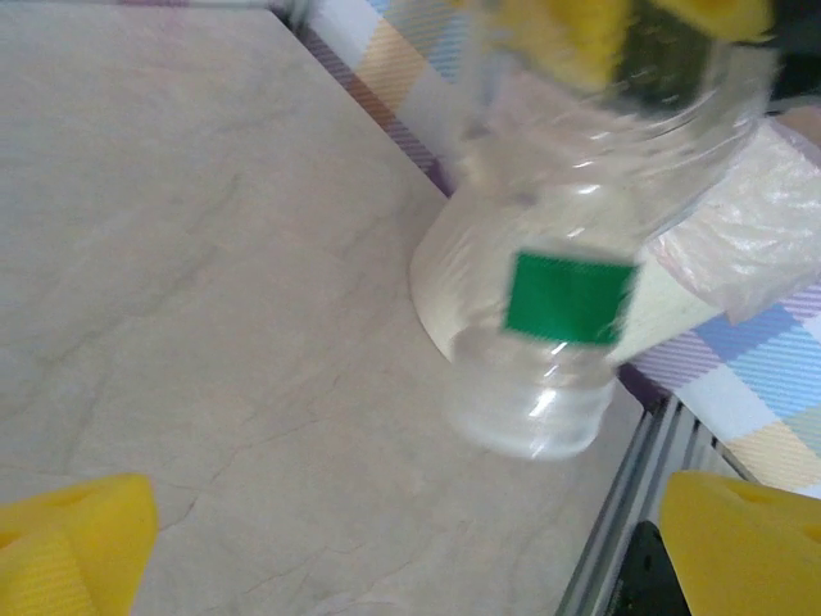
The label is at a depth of 106 millimeters.
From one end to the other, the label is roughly 25 millimeters.
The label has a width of 18 millimeters.
